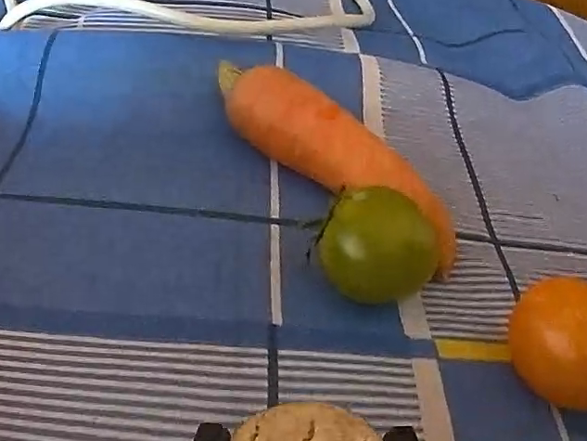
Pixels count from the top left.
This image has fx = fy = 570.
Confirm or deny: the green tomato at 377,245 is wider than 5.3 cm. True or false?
false
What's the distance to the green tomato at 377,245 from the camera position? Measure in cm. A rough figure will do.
15 cm
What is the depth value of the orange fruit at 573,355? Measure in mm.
135 mm
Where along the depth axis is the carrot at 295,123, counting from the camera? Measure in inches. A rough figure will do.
7 in
